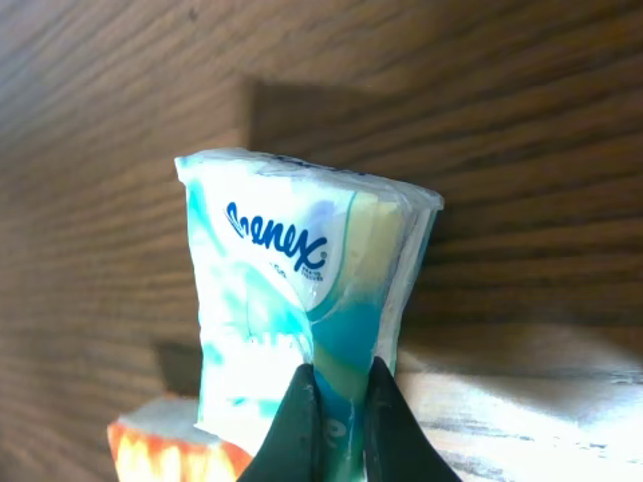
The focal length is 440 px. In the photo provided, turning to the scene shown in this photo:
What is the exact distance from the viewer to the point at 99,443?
20.8cm

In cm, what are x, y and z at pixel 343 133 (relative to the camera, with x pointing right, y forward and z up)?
(0.5, 10.0, 2.5)

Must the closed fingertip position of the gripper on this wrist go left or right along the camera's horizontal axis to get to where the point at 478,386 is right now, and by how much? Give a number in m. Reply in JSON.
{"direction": "right", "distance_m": 0.034}

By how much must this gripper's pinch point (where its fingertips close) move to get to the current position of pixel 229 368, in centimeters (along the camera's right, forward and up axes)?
(-2.3, 0.7, 0.5)

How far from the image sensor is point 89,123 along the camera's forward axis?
15.2 centimetres

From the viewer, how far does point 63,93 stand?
6.13 inches

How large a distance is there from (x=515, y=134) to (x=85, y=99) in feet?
0.46

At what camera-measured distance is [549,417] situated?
0.09 metres

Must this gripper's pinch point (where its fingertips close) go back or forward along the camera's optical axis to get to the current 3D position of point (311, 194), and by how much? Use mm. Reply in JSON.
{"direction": "back", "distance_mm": 20}

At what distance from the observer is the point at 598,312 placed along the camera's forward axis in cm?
8.0

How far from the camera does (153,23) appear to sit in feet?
0.41

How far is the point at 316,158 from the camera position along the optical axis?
4.15 inches

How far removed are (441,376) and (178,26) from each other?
4.51 inches

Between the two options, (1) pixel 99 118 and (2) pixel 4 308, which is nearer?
(1) pixel 99 118

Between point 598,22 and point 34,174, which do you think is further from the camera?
point 34,174

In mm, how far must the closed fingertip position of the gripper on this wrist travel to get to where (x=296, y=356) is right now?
13

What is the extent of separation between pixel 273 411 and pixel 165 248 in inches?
2.82

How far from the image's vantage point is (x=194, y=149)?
127 millimetres

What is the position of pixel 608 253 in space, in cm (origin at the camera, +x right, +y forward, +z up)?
(5.2, 7.7, -0.2)

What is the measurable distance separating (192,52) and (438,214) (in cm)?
8.0

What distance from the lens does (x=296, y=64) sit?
0.336 ft

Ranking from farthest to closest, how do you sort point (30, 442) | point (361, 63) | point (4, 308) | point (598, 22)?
point (30, 442), point (4, 308), point (361, 63), point (598, 22)

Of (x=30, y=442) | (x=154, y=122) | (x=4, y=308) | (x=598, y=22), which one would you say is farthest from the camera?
(x=30, y=442)

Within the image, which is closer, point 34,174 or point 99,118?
point 99,118

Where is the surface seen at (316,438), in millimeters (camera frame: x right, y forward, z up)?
(-1, 70, -32)

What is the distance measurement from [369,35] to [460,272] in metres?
0.05

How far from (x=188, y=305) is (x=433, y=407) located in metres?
0.09
